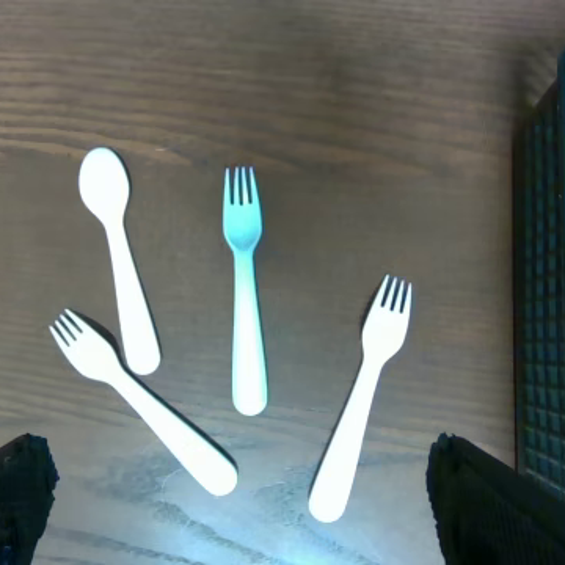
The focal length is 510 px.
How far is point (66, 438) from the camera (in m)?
0.335
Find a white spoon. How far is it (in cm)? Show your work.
Location: (102, 181)
Edge pixels: (94, 150), (154, 370)
Apparent span = sqrt((154 - 94)**2 + (370 - 150)**2) = 228 px
Actual span ~ 15.8 cm
Depth = focal length * actual span / apparent span = 510 * 15.8 / 228 = 35.3 cm
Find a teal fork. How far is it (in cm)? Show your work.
Location: (242, 211)
Edge pixels: (240, 167), (248, 414)
Apparent span = sqrt((248 - 240)**2 + (414 - 167)**2) = 247 px
Actual span ~ 16.5 cm
Depth = focal length * actual span / apparent span = 510 * 16.5 / 247 = 34.1 cm
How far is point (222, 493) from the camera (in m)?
0.323
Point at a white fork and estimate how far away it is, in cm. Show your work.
Location: (385, 327)
Edge pixels: (321, 519), (401, 280)
Apparent span = sqrt((401 - 321)**2 + (519 - 280)**2) = 252 px
Actual span ~ 16.0 cm
Depth = focal length * actual span / apparent span = 510 * 16.0 / 252 = 32.4 cm
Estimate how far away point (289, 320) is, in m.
0.335
